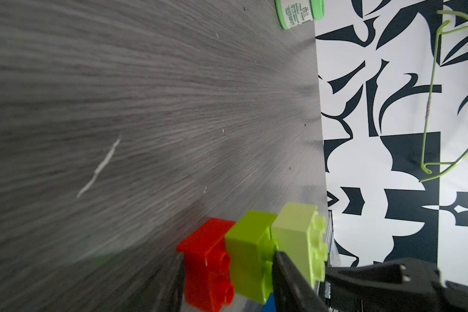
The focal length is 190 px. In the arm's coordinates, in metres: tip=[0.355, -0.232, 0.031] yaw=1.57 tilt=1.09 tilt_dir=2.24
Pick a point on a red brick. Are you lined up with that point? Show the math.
Red brick: at (205, 267)
Spot straight below the gripper: (220, 266)
Gap right in the picture ≈ -0.014 m
Gap up in the picture ≈ 0.004 m
Picture right, in the arm's axes = (cos(yaw), sin(yaw)) = (cos(1.57), sin(1.57)) = (0.001, 1.000)
Picture up, in the arm's axes = (-sin(yaw), cos(yaw)) = (-1.000, 0.001)
Move = gap right · picture right + gap up · picture up = -0.014 · (0.001, 1.000) + 0.004 · (-1.000, 0.001) = (-0.004, -0.014) m
Goal = tip + move = (0.355, -0.232) + (-0.004, -0.014) = (0.351, -0.246) m
Distance to move = √((-0.004)² + (-0.014)²) = 0.015 m
Lined up (within 0.02 m)? 0.015 < 0.02, so yes
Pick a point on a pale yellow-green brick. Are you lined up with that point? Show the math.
Pale yellow-green brick: at (298, 237)
Spot straight below the gripper: (220, 266)
Gap right in the picture ≈ 0.012 m
Gap up in the picture ≈ 0.015 m
Picture right, in the arm's axes = (cos(yaw), sin(yaw)) = (cos(1.57), sin(1.57)) = (0.001, 1.000)
Picture up, in the arm's axes = (-sin(yaw), cos(yaw)) = (-1.000, 0.001)
Move = gap right · picture right + gap up · picture up = 0.012 · (0.001, 1.000) + 0.015 · (-1.000, 0.001) = (-0.015, 0.012) m
Goal = tip + move = (0.355, -0.232) + (-0.015, 0.012) = (0.340, -0.220) m
Distance to move = √((-0.015)² + 0.012²) = 0.019 m
Lined up (within 0.02 m)? 0.019 < 0.02, so yes
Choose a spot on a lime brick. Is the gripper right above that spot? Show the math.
Lime brick: at (250, 252)
Spot straight below the gripper: (220, 266)
Gap right in the picture ≈ -0.001 m
Gap up in the picture ≈ 0.009 m
Picture right, in the arm's axes = (cos(yaw), sin(yaw)) = (cos(1.57), sin(1.57)) = (0.001, 1.000)
Picture up, in the arm's axes = (-sin(yaw), cos(yaw)) = (-1.000, 0.001)
Move = gap right · picture right + gap up · picture up = -0.001 · (0.001, 1.000) + 0.009 · (-1.000, 0.001) = (-0.009, -0.001) m
Goal = tip + move = (0.355, -0.232) + (-0.009, -0.001) = (0.346, -0.233) m
Distance to move = √((-0.009)² + (-0.001)²) = 0.009 m
Lined up (within 0.02 m)? 0.009 < 0.02, so yes
